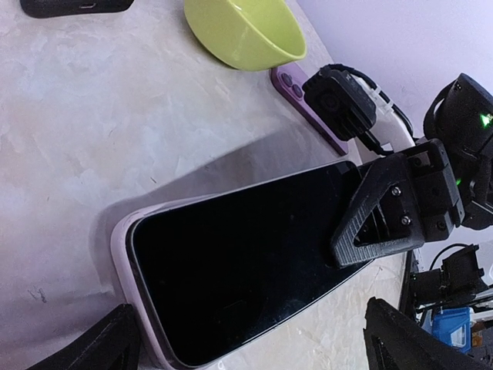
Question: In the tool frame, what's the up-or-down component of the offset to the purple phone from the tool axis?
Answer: Up 71 mm

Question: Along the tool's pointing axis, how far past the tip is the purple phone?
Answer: 218 mm

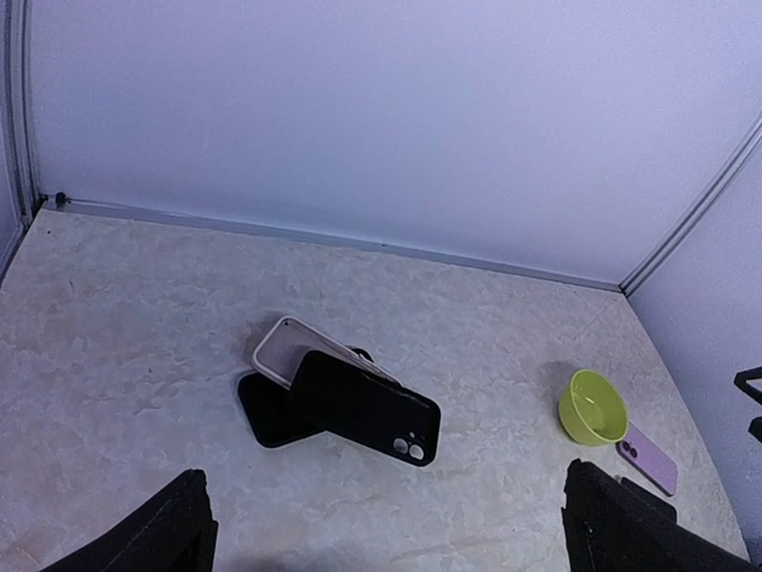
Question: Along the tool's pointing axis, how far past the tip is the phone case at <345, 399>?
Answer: 238 mm

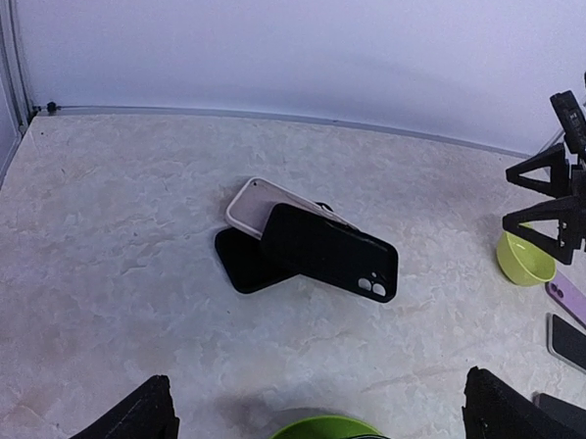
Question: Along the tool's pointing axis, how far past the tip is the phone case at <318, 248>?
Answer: 251 mm

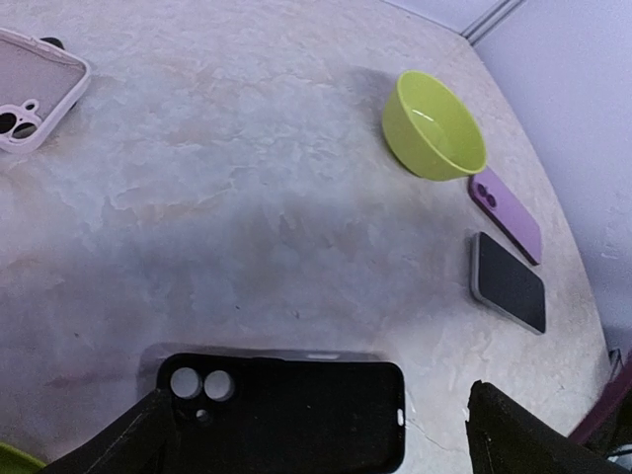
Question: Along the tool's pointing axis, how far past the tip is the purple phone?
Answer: 283 mm

